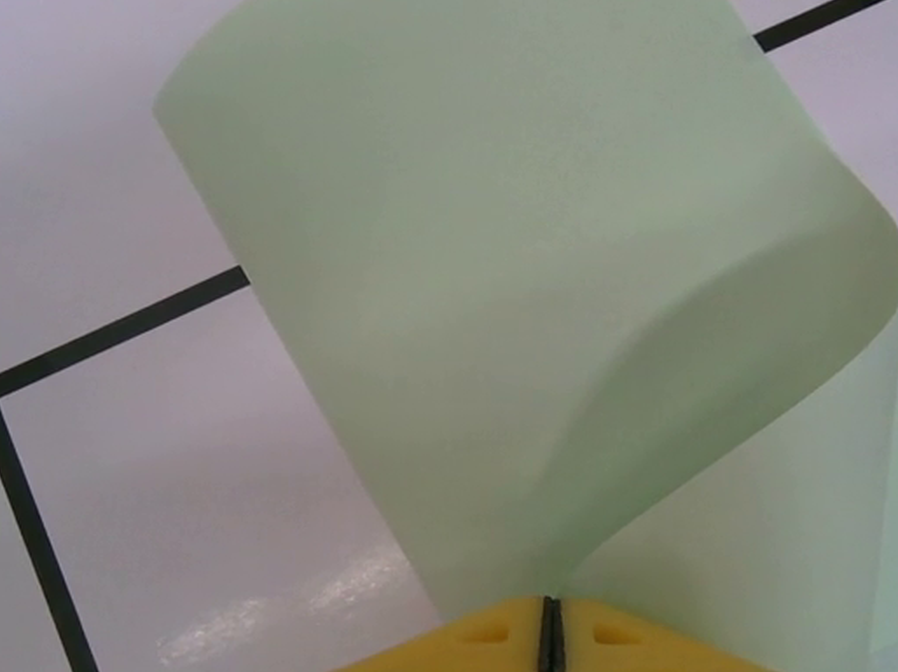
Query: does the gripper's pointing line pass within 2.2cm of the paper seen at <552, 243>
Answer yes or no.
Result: No
